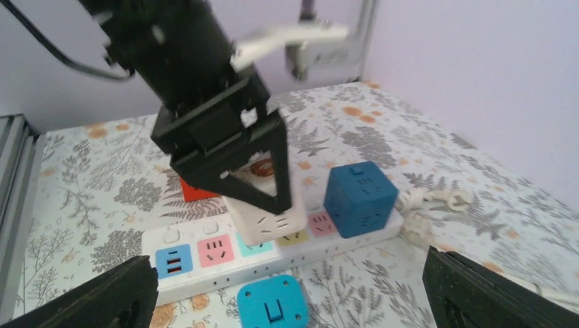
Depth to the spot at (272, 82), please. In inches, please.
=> 27.5in
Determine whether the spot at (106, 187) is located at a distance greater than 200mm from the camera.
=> yep
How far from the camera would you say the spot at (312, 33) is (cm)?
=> 16.8cm
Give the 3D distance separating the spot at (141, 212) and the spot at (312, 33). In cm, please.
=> 32.3cm
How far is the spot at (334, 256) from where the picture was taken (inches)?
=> 13.8in
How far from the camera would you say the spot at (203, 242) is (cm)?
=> 31.5cm
